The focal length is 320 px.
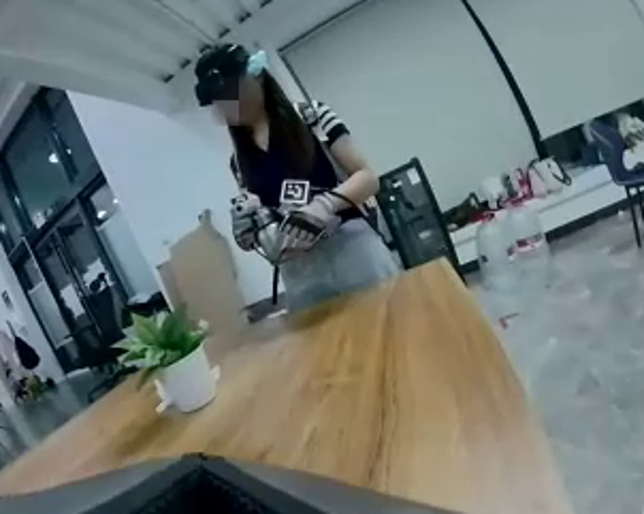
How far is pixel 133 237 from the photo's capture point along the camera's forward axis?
3.645 metres

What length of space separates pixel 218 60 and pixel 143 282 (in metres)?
3.642

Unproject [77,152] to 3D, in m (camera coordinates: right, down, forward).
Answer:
(-3.200, -1.601, 3.556)

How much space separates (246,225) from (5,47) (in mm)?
2049

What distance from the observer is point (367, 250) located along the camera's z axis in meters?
0.915

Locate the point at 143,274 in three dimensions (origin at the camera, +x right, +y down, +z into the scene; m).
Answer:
(-2.245, 0.174, 3.704)

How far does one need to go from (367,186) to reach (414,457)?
0.730 m

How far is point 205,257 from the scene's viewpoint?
127.32 inches

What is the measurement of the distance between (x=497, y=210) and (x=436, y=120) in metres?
0.933

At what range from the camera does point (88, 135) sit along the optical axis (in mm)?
3216

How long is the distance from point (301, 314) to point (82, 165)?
14.427ft

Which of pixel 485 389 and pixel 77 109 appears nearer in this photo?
pixel 485 389

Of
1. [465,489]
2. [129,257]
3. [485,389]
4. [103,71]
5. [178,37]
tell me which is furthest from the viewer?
[129,257]

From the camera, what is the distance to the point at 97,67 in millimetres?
1989

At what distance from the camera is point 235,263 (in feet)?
10.750

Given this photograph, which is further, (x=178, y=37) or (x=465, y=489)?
(x=178, y=37)

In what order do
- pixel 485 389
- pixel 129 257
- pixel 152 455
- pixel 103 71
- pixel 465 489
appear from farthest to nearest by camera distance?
pixel 129 257, pixel 103 71, pixel 152 455, pixel 485 389, pixel 465 489

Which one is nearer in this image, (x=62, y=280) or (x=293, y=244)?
(x=293, y=244)

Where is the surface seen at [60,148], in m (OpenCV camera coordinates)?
(-3.517, -1.731, 3.534)

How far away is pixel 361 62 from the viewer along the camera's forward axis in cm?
295.8

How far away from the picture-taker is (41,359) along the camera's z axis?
3.759 m

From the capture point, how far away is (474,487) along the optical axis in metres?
0.203

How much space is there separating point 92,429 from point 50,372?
17.396ft
